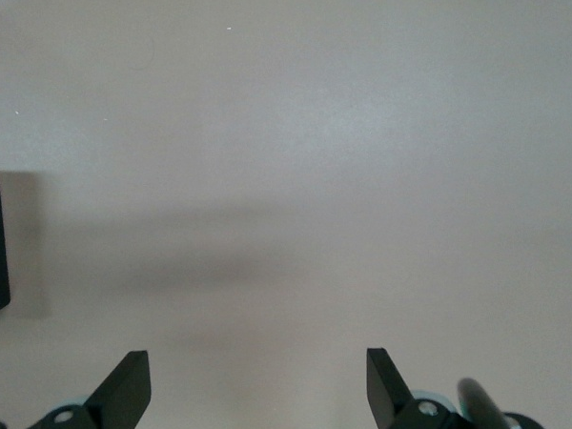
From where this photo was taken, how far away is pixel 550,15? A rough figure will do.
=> The depth of pixel 550,15 is 555 mm.
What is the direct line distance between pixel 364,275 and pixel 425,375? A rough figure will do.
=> Pixel 364,275 and pixel 425,375 are 216 mm apart.
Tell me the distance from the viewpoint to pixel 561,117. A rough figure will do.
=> The camera is separated from pixel 561,117 by 577 mm.
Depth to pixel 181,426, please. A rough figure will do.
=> Pixel 181,426 is at a depth of 667 mm.
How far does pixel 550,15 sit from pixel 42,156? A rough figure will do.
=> Pixel 42,156 and pixel 550,15 sit about 819 mm from each other.
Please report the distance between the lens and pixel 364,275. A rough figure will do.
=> The camera's distance to pixel 364,275 comes out to 620 mm.
